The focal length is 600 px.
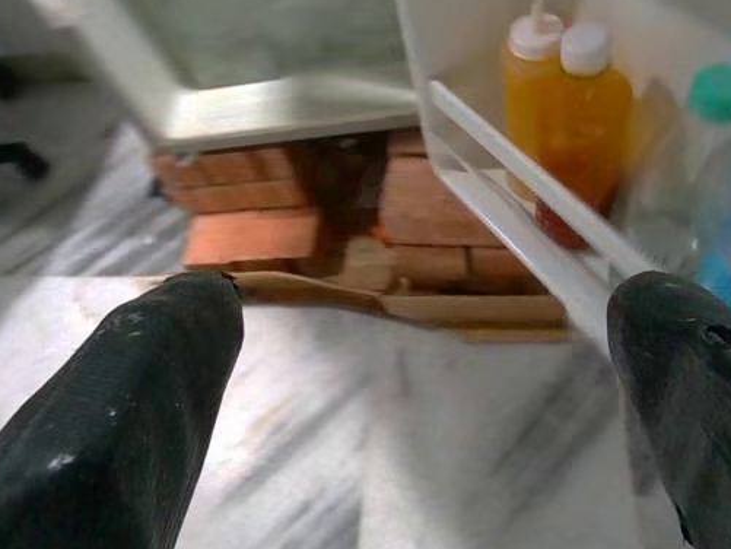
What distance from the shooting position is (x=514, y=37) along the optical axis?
43.1cm

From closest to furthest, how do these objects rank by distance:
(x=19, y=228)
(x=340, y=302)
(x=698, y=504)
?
(x=698, y=504)
(x=340, y=302)
(x=19, y=228)

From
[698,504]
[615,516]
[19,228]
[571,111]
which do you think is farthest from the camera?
[19,228]

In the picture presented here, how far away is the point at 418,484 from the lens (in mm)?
751

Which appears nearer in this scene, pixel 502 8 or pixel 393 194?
pixel 502 8

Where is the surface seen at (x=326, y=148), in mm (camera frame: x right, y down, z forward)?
(-63, -202, 943)

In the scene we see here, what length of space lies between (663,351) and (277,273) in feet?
2.69

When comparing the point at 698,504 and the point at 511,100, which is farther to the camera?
the point at 511,100

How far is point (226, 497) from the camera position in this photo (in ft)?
2.62

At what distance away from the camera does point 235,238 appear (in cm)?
92.3

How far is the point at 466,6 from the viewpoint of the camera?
1.389ft

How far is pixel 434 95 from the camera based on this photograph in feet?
1.52

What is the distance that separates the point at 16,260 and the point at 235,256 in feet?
1.55

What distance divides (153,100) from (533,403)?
2.110 feet

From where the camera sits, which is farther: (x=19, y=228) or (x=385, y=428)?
(x=19, y=228)

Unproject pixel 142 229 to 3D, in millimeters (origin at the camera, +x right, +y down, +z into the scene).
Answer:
(-396, -80, 1060)

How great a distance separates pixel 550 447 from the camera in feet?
2.41

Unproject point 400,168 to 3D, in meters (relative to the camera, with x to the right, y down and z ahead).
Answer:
(0.045, -0.138, 0.764)

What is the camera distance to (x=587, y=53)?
392 millimetres

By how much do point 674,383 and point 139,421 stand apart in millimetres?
67

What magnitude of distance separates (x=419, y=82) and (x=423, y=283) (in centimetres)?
40.3

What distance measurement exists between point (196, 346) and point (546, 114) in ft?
1.32

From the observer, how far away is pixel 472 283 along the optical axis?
80.5cm
